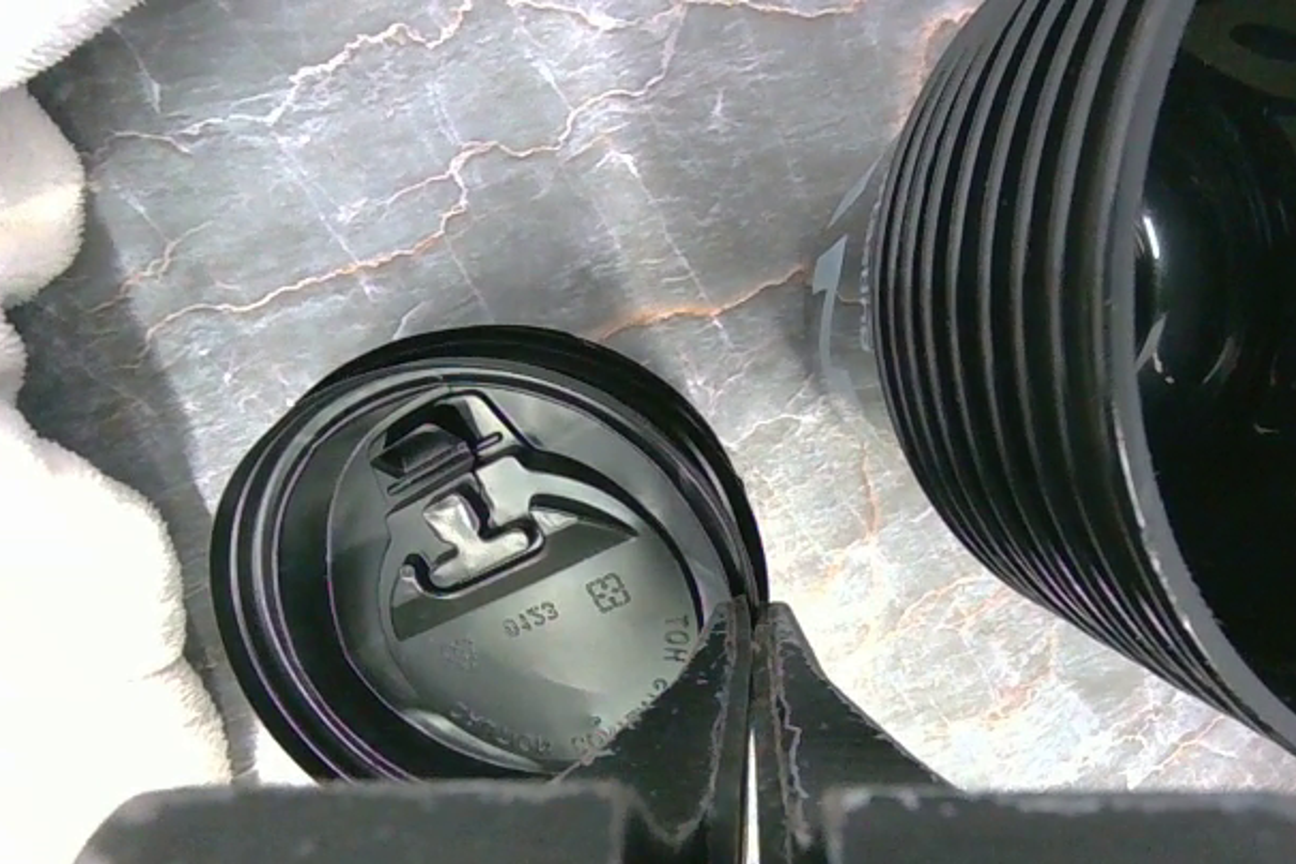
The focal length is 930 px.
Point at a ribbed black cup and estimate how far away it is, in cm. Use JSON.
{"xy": [1275, 229], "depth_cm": 14.3}
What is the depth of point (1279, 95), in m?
0.129
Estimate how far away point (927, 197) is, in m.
0.092
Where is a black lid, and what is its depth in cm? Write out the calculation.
Location: (486, 540)
Edges: (270, 729), (666, 385)
Span in the image = √((666 - 270)² + (729 - 385)²) = 525 px
True span ≈ 9.3 cm
Distance from the camera = focal length · true span / span in the image = 930 · 9.3 / 525 = 16.5 cm
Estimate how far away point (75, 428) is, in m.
0.175
